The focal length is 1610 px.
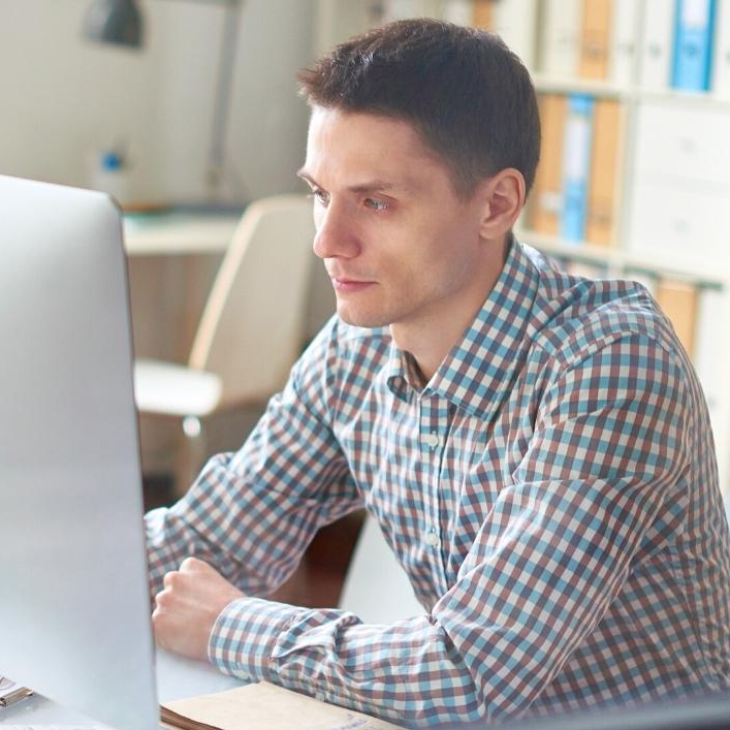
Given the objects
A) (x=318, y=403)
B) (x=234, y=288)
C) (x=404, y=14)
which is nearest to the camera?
(x=318, y=403)

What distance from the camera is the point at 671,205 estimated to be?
3378mm

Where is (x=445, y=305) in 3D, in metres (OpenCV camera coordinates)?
(0.07, -0.05, 1.44)

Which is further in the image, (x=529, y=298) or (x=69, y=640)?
(x=529, y=298)

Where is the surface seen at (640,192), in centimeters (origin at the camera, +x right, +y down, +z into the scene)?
(59, -37, 346)

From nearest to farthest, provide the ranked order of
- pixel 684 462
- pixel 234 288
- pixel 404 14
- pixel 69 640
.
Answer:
pixel 69 640 → pixel 684 462 → pixel 234 288 → pixel 404 14

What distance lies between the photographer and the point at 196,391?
3499mm

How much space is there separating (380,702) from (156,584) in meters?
0.39

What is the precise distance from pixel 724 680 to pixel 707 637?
1.5 inches

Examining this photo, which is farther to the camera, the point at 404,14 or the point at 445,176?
the point at 404,14

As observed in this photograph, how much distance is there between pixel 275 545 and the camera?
1.62 m

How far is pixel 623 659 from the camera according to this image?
132 cm

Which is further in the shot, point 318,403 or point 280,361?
point 280,361

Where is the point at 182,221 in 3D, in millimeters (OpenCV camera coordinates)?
(-456, -358, 4002)

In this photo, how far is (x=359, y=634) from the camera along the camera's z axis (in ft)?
4.18

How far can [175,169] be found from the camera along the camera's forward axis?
4.40 meters

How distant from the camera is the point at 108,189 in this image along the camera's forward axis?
4099 millimetres

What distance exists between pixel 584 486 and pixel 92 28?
2914 mm

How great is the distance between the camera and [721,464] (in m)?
3.11

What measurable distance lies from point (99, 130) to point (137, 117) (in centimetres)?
12

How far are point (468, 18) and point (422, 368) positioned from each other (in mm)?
2577

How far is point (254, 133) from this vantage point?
176 inches

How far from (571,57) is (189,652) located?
2.52 metres
